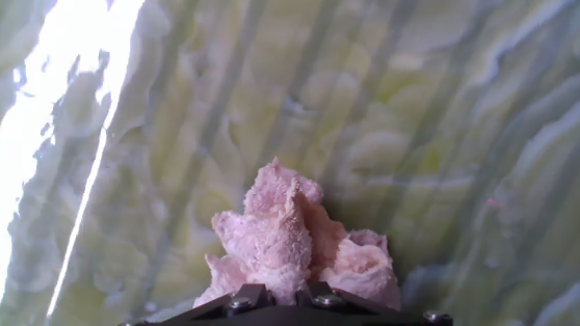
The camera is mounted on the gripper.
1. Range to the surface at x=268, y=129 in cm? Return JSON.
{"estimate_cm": 28.5}
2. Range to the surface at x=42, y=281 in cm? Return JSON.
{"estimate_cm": 32.3}
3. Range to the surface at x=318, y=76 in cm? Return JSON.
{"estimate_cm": 27.6}
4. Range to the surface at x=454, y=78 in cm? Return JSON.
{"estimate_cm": 26.3}
